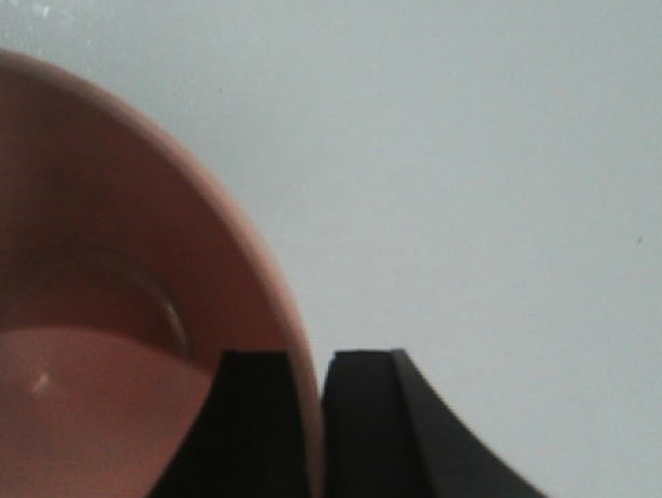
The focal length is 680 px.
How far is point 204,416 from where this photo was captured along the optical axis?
9.7 centimetres

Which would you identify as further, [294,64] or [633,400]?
[633,400]

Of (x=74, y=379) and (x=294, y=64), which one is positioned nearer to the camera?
(x=74, y=379)

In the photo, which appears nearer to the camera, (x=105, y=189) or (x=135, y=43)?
(x=105, y=189)

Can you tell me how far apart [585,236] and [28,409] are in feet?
1.023

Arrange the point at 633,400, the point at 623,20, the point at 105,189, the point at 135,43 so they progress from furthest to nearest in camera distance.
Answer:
the point at 623,20, the point at 633,400, the point at 135,43, the point at 105,189

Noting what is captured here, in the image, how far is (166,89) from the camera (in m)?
0.338

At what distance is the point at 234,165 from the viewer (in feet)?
1.124

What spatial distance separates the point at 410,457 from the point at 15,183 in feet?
0.352

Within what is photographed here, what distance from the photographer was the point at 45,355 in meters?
0.165

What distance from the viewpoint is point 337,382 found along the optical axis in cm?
10.6

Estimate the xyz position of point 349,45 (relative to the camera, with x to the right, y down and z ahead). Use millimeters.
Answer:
(10, -110, 366)

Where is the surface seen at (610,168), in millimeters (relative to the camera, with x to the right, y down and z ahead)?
(158, -46, 395)

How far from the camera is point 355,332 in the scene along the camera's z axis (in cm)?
34.8

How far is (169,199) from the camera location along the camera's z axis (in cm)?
29.1

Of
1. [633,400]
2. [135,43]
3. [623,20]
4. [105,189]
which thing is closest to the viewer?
[105,189]

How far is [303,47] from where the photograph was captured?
359 millimetres

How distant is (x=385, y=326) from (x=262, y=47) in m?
0.159

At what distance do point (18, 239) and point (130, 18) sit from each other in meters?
0.214

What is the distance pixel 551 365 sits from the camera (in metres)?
0.372

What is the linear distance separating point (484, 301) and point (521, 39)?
152 mm

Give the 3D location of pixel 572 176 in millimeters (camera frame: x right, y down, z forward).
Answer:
(135, -41, 389)
